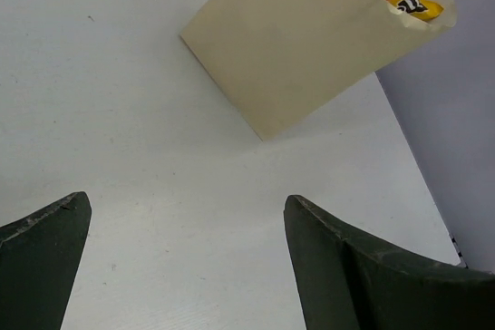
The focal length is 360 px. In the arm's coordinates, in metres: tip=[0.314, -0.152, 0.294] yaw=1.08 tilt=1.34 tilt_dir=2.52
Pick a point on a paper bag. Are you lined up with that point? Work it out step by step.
Paper bag: at (296, 27)
Spot straight below the gripper: (72, 273)
Gap right in the image ≈ 0.176 m
Gap up in the image ≈ 0.255 m
Image right, in the arm's axes = (cos(yaw), sin(yaw)) = (cos(1.08), sin(1.08)) = (0.471, 0.882)
Image up, in the arm's axes = (-sin(yaw), cos(yaw)) = (-0.882, 0.471)
Move = gap right × image right + gap up × image up = 0.176 × (0.471, 0.882) + 0.255 × (-0.882, 0.471) = (-0.142, 0.275) m
New position = tip + move = (0.314, -0.152) + (-0.142, 0.275) = (0.172, 0.123) m
Distance to move = √((-0.142)² + 0.275²) = 0.309 m
Lined up (within 0.02 m)? 0.309 ≥ 0.02, so no
